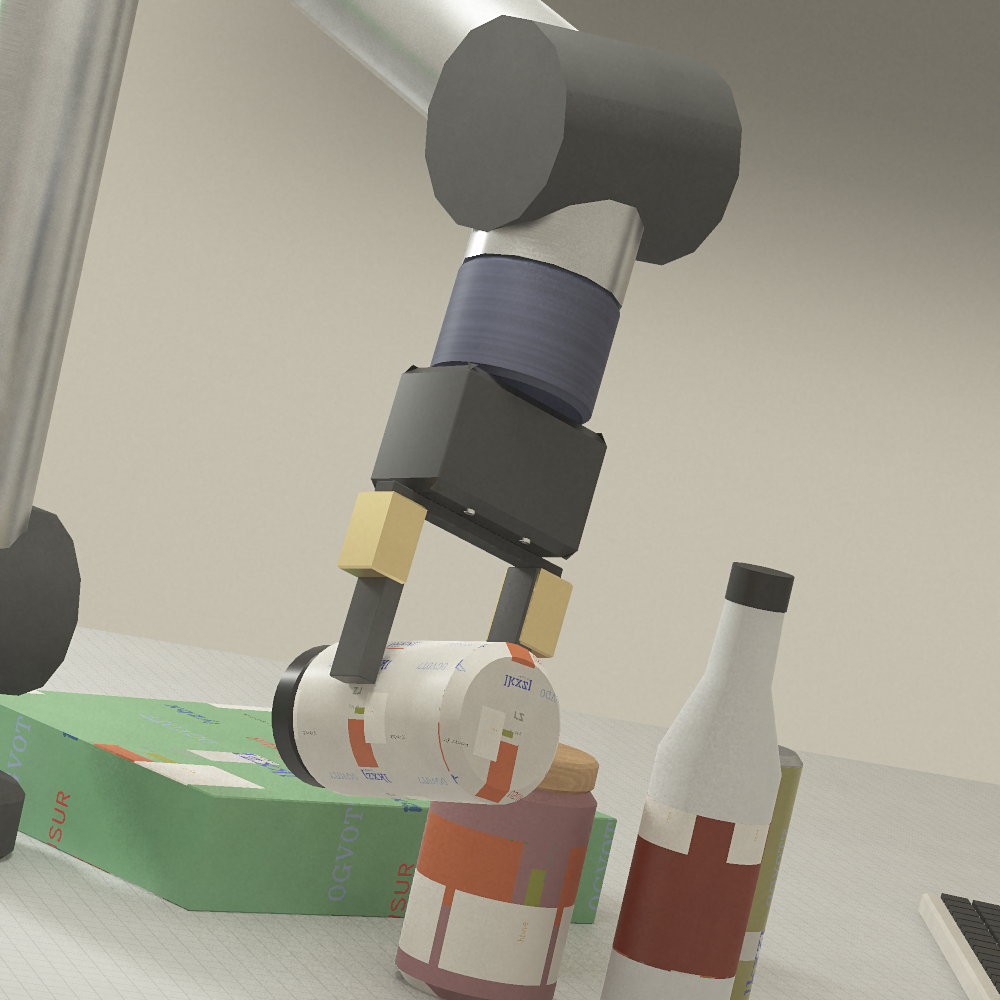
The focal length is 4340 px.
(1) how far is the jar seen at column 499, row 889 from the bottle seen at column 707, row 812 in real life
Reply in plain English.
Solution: Measured in 3D, the distance from the bottle seen at column 707, row 812 to the jar seen at column 499, row 889 is 0.11 metres.
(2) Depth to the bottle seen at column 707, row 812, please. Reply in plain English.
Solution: Seen from the camera, the bottle seen at column 707, row 812 lies at a depth of 2.02 metres.
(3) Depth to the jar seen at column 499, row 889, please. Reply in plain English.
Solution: The camera sees the jar seen at column 499, row 889 at a depth of 2.04 metres.
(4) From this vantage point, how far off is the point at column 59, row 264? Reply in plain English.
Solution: From the lens, the point at column 59, row 264 is about 2.10 metres away.
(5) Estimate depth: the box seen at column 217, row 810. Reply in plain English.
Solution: From where the picture was taken, the box seen at column 217, row 810 is about 2.12 metres away.
